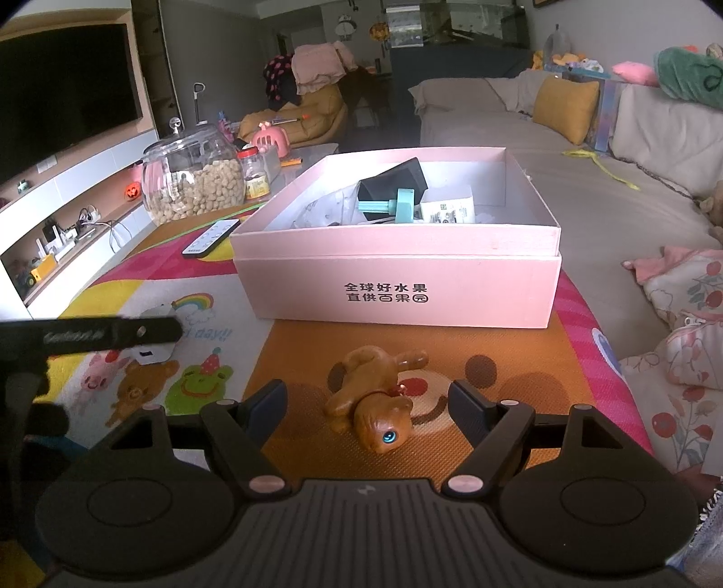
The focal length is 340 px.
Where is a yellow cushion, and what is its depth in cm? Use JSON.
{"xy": [565, 105], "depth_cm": 93.2}
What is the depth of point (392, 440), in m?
0.130
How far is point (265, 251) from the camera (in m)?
0.201
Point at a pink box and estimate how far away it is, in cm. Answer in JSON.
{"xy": [495, 272], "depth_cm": 17.4}
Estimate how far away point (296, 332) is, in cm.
22.3
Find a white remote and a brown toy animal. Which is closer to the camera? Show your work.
White remote: at (219, 229), depth ~ 38.6 cm
Brown toy animal: at (370, 403), depth ~ 13.4 cm
Compare the depths: 13.4 < 38.6
Closer to the camera: brown toy animal
